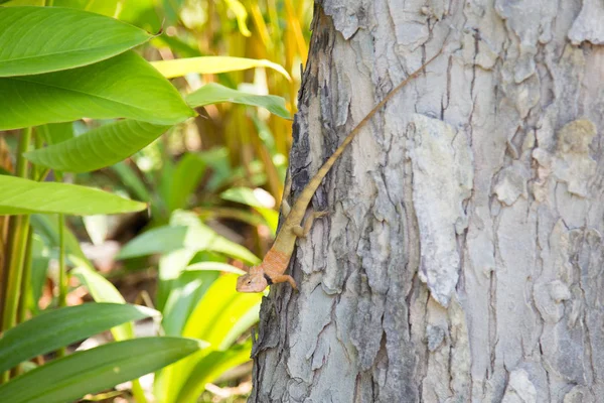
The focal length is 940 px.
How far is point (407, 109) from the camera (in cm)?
90.3
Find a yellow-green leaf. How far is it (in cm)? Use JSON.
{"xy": [212, 65], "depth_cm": 112.4}
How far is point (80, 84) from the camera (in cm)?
97.9
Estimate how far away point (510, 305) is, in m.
0.894
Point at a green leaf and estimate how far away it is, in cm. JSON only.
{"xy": [98, 146], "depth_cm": 104.8}
